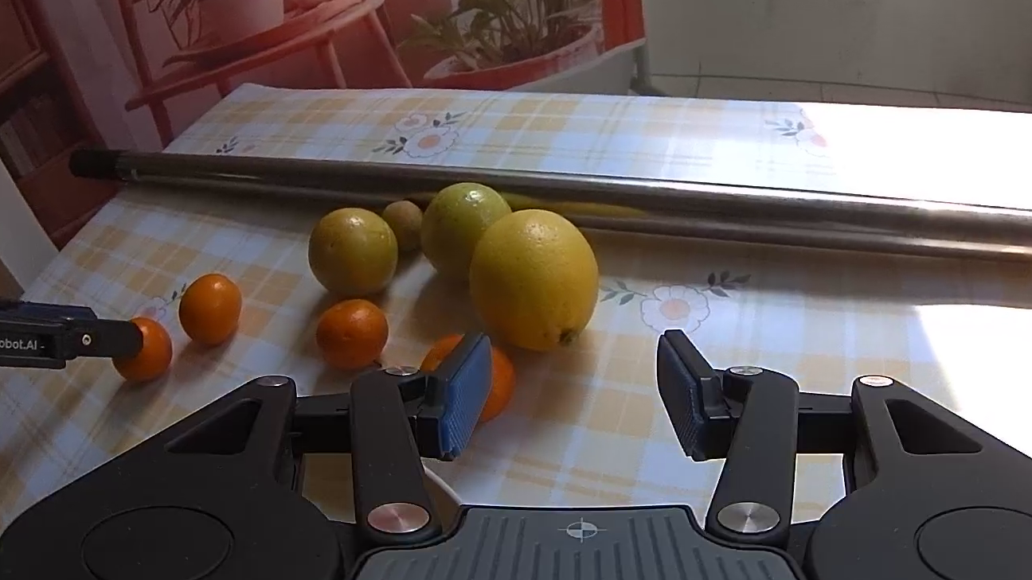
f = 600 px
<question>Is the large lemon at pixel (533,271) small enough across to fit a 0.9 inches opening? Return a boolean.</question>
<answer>False</answer>
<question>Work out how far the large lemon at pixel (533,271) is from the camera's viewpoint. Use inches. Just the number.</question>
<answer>9.1</answer>
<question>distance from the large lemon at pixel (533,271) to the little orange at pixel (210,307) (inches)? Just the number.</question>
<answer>7.2</answer>
